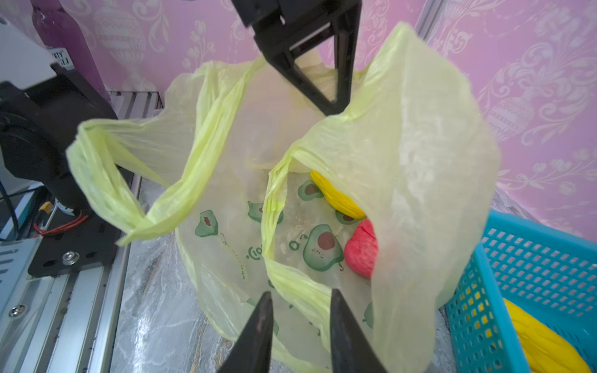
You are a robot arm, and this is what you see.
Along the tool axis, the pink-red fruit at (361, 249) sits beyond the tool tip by 131mm.
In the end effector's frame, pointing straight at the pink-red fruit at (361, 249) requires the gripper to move down.
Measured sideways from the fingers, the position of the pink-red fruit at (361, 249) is 78mm right.
